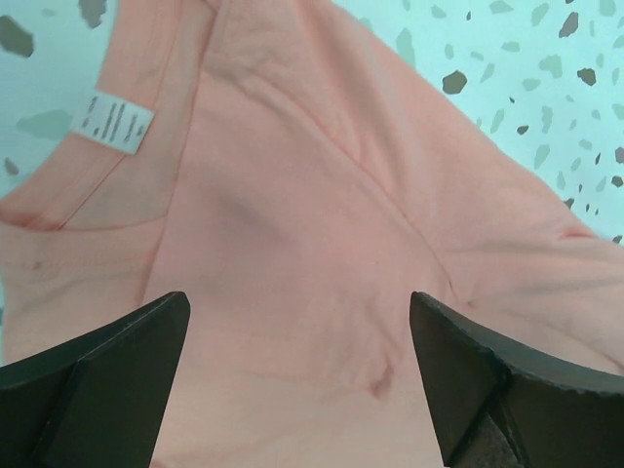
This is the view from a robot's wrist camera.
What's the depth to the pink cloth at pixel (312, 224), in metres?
I'd estimate 0.242 metres.
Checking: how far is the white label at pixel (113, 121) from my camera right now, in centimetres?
It's roughly 19.7 centimetres from the lens.
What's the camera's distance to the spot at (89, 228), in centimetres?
20.6 centimetres, roughly.
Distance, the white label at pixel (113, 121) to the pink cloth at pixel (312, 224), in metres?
That's roughly 0.124 metres.
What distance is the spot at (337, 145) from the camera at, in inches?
Maybe 9.3 inches.
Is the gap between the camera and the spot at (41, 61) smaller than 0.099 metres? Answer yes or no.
No
